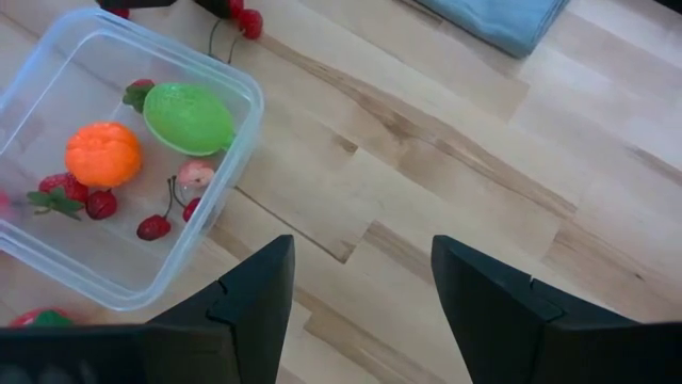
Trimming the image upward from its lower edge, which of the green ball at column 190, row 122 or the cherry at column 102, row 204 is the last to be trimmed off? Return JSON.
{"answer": "the green ball"}
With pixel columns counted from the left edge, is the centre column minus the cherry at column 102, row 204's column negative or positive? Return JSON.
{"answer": "positive"}
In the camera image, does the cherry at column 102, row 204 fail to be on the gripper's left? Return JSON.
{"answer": "no"}
